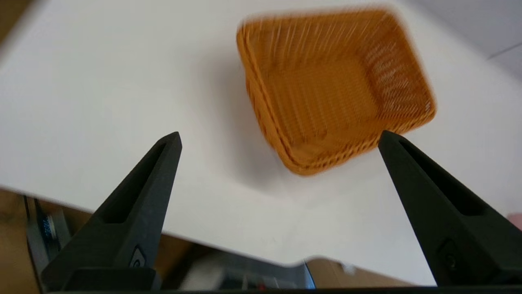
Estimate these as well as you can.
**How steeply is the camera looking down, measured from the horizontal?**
66°

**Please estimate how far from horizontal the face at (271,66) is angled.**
66°

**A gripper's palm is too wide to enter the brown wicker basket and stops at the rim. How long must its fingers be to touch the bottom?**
8cm

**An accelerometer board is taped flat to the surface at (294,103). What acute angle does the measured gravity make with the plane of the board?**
89°

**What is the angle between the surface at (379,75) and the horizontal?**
79°

